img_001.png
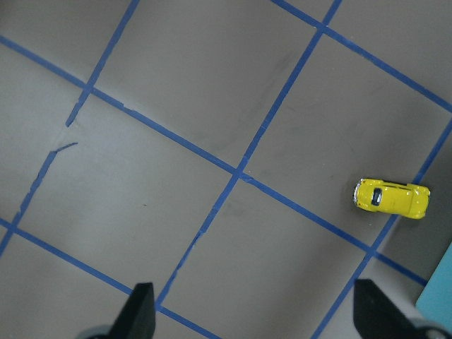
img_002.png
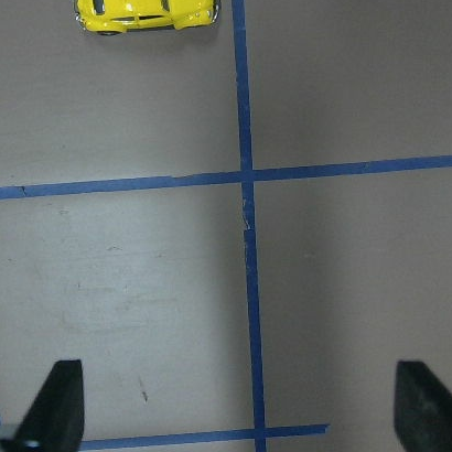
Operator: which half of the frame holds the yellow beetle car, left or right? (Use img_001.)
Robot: Right
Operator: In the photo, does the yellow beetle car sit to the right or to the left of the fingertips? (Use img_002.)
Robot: Left
